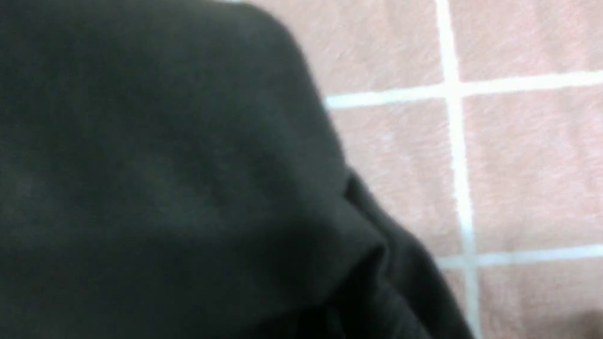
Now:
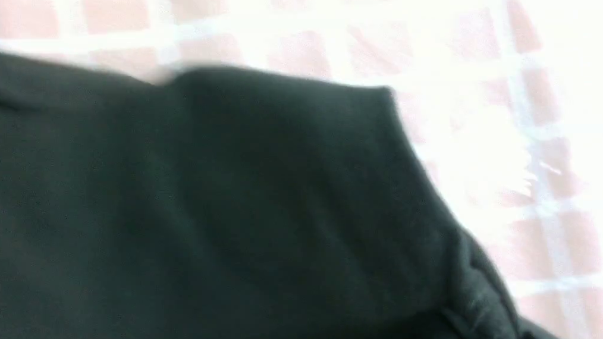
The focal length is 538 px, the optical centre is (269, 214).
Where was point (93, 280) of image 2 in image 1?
out of view
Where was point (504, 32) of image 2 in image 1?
out of view
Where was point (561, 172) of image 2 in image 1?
out of view
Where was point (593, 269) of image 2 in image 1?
out of view
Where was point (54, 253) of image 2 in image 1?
out of view
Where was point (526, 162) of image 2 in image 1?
out of view
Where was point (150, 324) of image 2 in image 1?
out of view
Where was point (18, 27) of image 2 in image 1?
out of view
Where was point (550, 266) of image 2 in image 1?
out of view
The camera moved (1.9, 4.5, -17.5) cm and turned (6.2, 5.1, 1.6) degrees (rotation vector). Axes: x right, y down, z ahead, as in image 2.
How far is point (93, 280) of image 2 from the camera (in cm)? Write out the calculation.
In image 1: out of view, so can't triangulate
Estimated depth: about 26.2 cm
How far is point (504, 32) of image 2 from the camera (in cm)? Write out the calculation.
In image 1: out of view, so can't triangulate
Estimated depth: about 30.0 cm
